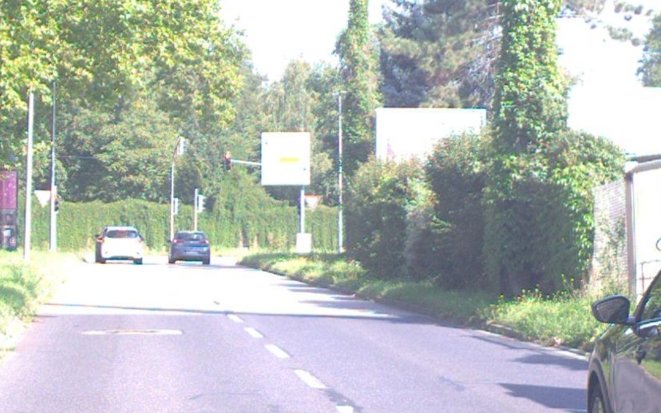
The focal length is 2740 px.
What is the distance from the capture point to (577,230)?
41.6 metres

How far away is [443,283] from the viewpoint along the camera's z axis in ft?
170

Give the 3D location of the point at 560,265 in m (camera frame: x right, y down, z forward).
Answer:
(3.64, 0.93, 43.43)

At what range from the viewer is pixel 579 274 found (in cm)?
4247

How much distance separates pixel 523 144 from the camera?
43486 mm

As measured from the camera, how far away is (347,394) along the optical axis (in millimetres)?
23672

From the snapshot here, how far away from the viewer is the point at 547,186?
43.1 metres

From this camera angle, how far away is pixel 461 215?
52784mm

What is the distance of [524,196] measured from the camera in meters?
43.5

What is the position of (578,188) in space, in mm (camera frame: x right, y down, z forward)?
(3810, -276, 42352)

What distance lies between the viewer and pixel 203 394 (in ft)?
77.1
